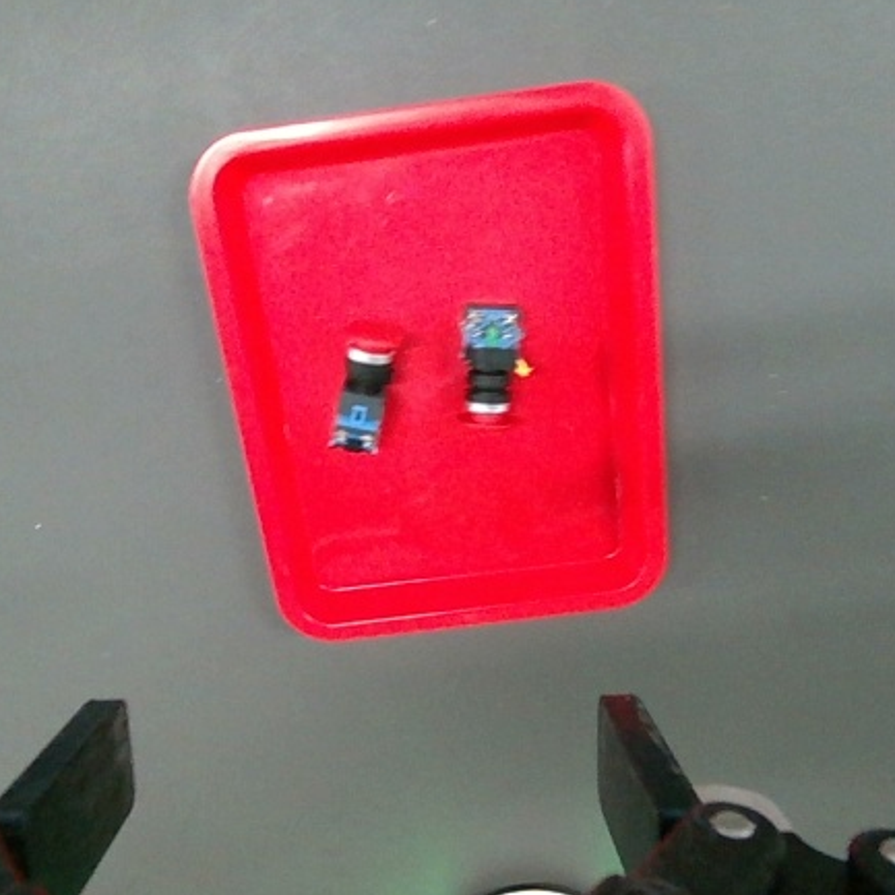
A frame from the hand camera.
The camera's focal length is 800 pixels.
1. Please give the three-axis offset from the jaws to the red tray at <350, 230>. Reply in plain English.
It needs 1.3 inches to the left, 6.5 inches up and 13.6 inches forward.
